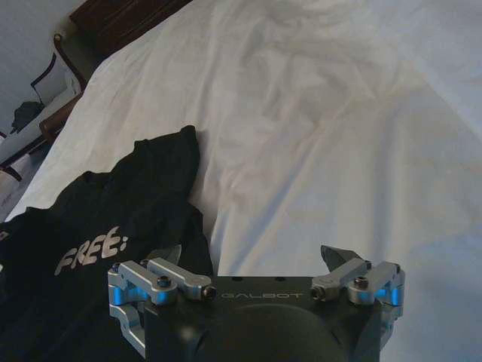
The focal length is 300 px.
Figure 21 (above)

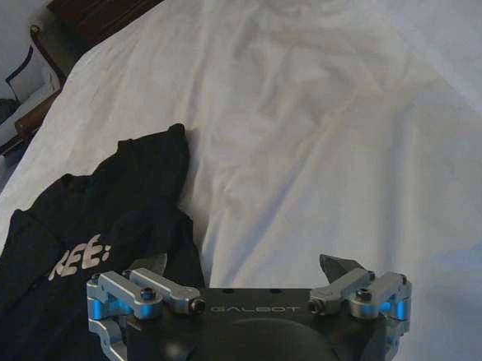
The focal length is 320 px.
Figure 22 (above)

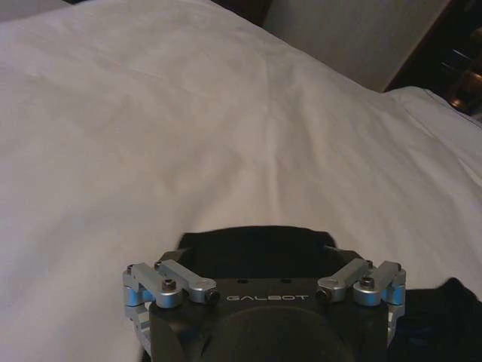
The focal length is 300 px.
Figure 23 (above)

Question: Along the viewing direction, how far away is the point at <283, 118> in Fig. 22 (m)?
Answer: 0.428 m.

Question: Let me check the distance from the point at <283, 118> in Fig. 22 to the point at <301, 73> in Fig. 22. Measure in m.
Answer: 0.089 m.

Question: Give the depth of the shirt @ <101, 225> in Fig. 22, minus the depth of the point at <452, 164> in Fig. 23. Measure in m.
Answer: -0.160 m.

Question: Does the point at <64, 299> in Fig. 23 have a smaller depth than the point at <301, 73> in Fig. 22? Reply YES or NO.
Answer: YES.

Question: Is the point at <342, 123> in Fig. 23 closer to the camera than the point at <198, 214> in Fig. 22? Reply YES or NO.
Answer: NO.

